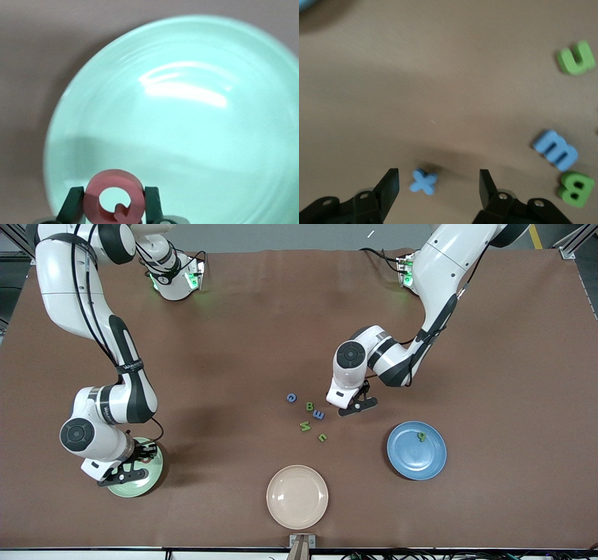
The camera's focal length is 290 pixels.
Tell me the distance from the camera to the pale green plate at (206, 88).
It's about 21.8 centimetres away.
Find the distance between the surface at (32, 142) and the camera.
The camera is 20.7 centimetres from the surface at (32, 142).
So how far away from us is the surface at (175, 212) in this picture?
Roughly 23.2 centimetres.
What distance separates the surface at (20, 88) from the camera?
About 19.9 centimetres.
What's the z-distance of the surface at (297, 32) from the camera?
22.5 centimetres, roughly.
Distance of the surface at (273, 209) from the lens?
23.6 centimetres, roughly.
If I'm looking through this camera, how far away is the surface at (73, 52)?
That's 20.0 centimetres.
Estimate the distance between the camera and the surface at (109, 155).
21.4 centimetres or so.
